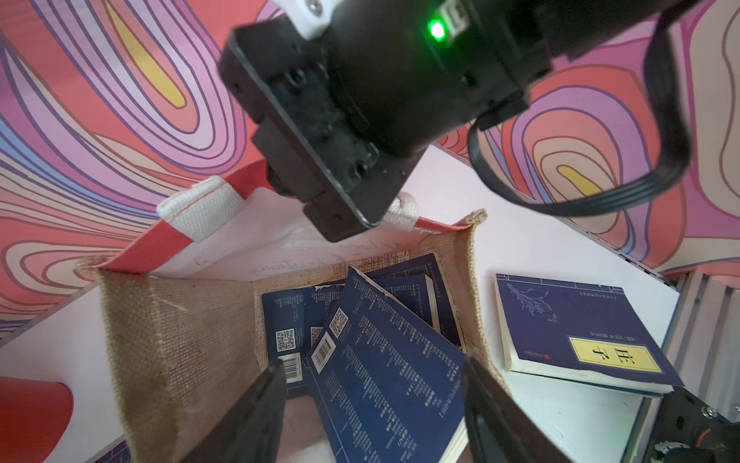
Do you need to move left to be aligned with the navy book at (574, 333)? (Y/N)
N

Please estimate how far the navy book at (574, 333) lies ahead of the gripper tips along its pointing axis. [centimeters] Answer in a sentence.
Depth-wise, along the approach, the navy book at (574, 333) lies in front of the fingers by 18.6 centimetres.

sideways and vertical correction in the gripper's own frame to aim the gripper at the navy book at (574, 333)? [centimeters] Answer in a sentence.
The in-plane displacement from the gripper axis to the navy book at (574, 333) amounts to 27.1 centimetres right and 18.6 centimetres down.

